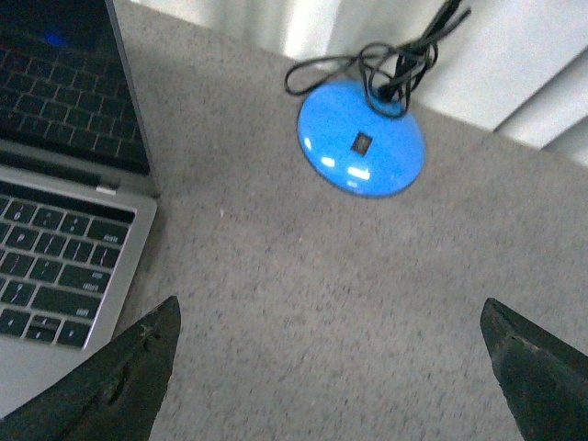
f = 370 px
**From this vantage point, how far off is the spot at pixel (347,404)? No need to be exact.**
Approximately 28 cm.

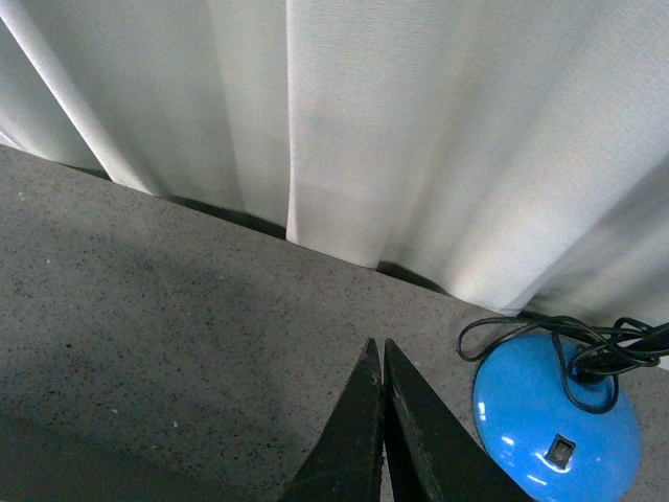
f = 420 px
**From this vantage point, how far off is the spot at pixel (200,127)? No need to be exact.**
Approximately 37 cm.

